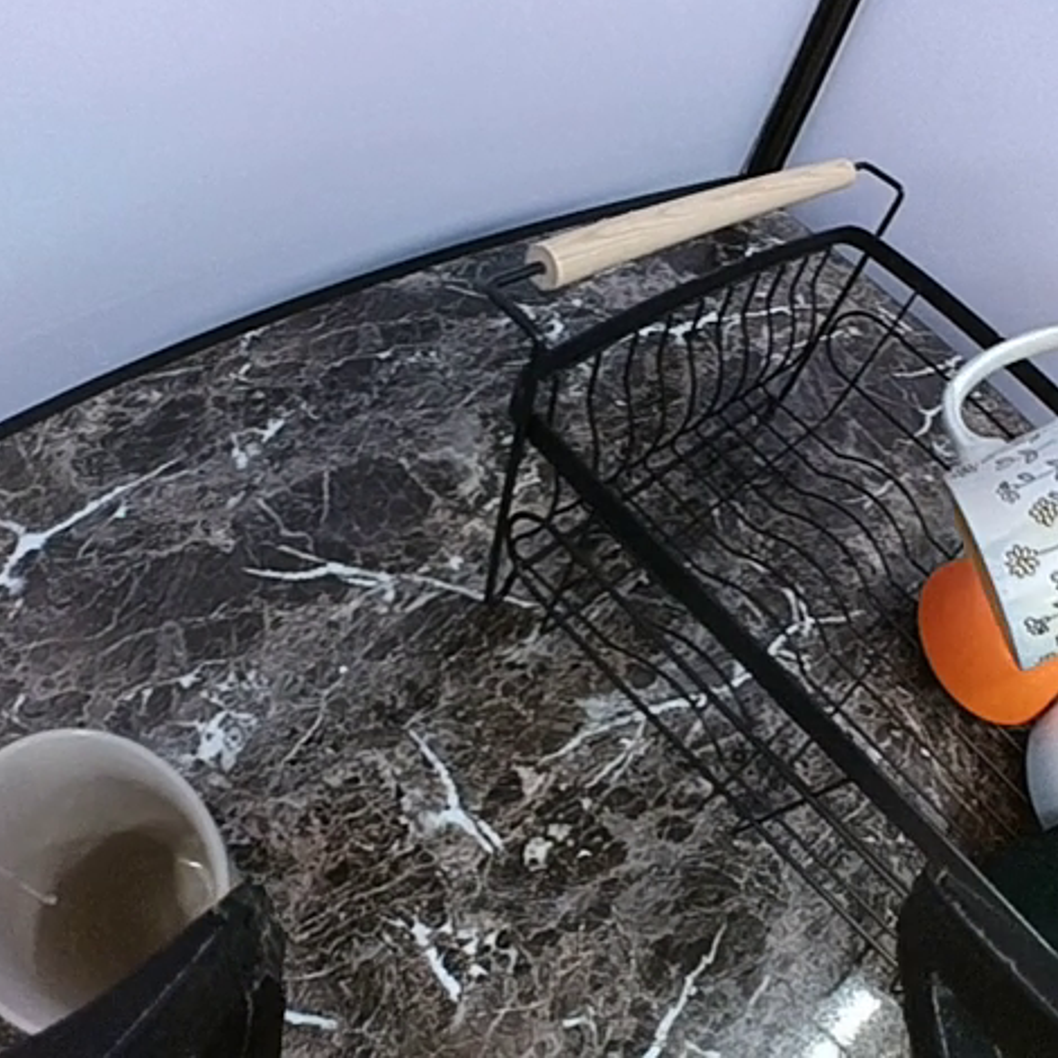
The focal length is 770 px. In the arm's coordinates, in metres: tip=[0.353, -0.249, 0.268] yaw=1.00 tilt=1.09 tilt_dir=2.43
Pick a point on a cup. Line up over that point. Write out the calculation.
Cup: pixel (82, 854)
Going straight down, the gripper lands at: (448, 995)
Offset right in the picture ≈ -0.150 m
Offset up in the picture ≈ 0.031 m
Picture right, in the arm's axes = (cos(yaw), sin(yaw)) = (cos(1.00), sin(1.00)) = (0.540, 0.841)
Picture up, in the arm's axes = (-sin(yaw), cos(yaw)) = (-0.841, 0.540)
Move = offset right × picture right + offset up × picture up = -0.150 × (0.540, 0.841) + 0.031 × (-0.841, 0.540) = (-0.107, -0.109) m
New position = tip + move = (0.353, -0.249) + (-0.107, -0.109) = (0.246, -0.358) m
Distance to move = √((-0.107)² + (-0.109)²) = 0.153 m
Already lined up (within 0.02 m)? 0.153 ≥ 0.02, so no
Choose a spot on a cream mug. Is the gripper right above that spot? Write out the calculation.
Cream mug: pixel (1047, 500)
Going straight down, the gripper lands at: (448, 995)
Offset right in the picture ≈ 0.181 m
Offset up in the picture ≈ 0.138 m
Picture right, in the arm's axes = (cos(yaw), sin(yaw)) = (cos(1.00), sin(1.00)) = (0.540, 0.841)
Picture up, in the arm's axes = (-sin(yaw), cos(yaw)) = (-0.841, 0.540)
Move = offset right × picture right + offset up × picture up = 0.181 × (0.540, 0.841) + 0.138 × (-0.841, 0.540) = (-0.018, 0.227) m
New position = tip + move = (0.353, -0.249) + (-0.018, 0.227) = (0.335, -0.022) m
Distance to move = √((-0.018)² + 0.227²) = 0.228 m
Lined up (within 0.02 m)? 0.228 ≥ 0.02, so no
